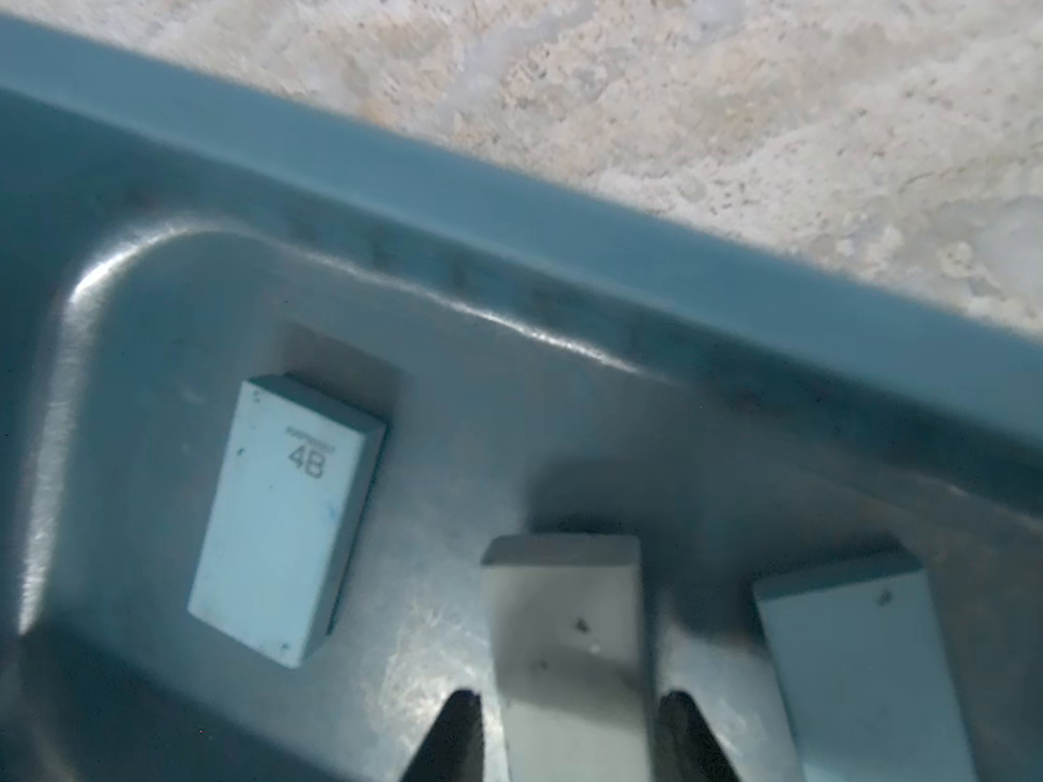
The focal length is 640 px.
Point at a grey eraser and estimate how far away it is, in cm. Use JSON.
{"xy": [566, 633], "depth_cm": 10.3}
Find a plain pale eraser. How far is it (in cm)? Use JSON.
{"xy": [877, 719], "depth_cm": 9.4}
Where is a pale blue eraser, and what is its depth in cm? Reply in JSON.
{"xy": [283, 520], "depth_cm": 11.0}
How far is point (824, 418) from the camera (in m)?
0.096
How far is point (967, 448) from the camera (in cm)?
8.9
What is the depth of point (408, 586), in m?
0.118
